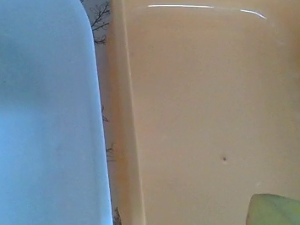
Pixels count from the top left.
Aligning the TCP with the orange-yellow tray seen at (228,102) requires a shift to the right.
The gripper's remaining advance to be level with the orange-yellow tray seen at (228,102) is 12.8 cm.
